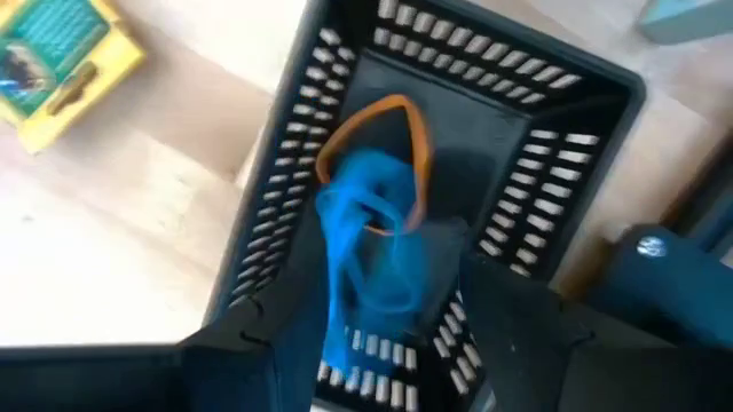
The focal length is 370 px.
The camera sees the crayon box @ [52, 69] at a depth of 16.5 cm.
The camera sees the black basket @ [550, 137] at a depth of 15.4 cm.
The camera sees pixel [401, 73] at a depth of 16.9 cm.
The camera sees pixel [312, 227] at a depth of 18.5 cm.
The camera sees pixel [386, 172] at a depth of 16.9 cm.
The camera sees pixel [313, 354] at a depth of 8.5 cm.
